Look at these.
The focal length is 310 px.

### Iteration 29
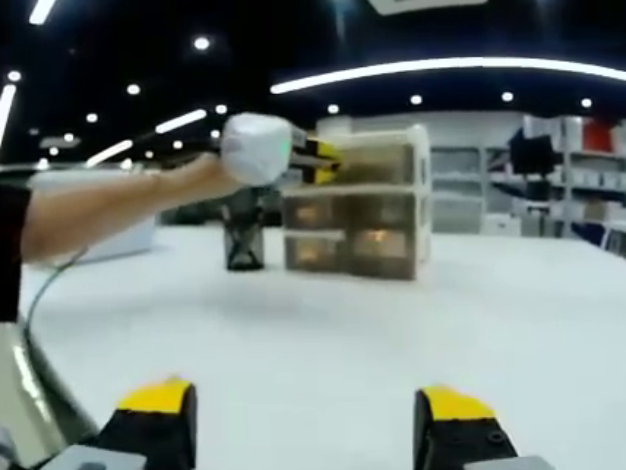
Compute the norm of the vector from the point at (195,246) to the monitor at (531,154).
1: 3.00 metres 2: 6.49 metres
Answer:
1: 3.00 metres
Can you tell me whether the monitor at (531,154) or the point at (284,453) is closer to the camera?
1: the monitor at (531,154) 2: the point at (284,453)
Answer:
2: the point at (284,453)
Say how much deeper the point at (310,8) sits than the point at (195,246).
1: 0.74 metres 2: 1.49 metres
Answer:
2: 1.49 metres

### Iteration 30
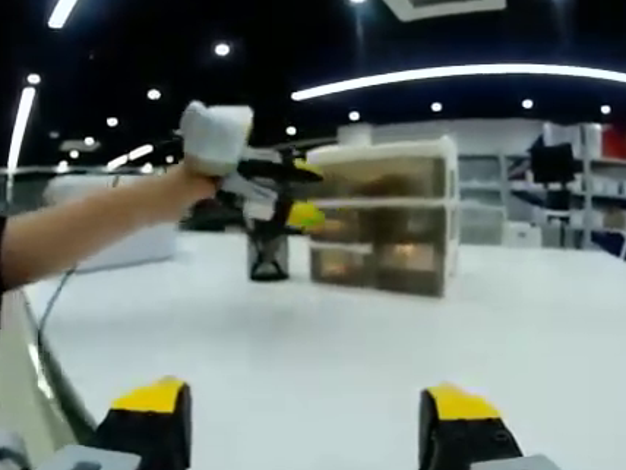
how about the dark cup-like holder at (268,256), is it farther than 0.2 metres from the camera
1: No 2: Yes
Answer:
2: Yes
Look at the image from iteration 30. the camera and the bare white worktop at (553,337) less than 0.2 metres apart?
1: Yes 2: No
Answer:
2: No
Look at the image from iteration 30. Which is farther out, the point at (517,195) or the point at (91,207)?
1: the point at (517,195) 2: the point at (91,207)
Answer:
1: the point at (517,195)
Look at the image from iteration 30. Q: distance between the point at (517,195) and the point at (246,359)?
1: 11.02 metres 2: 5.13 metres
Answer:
2: 5.13 metres
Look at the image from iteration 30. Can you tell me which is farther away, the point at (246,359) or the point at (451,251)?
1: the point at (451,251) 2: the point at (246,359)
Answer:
1: the point at (451,251)
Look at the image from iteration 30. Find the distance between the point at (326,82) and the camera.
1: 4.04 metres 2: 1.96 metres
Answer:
1: 4.04 metres
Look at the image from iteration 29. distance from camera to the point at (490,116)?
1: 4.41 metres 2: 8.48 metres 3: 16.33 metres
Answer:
1: 4.41 metres
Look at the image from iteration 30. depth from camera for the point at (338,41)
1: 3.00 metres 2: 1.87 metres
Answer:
1: 3.00 metres
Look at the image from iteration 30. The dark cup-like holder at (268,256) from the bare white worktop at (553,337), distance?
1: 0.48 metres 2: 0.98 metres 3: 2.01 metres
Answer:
1: 0.48 metres
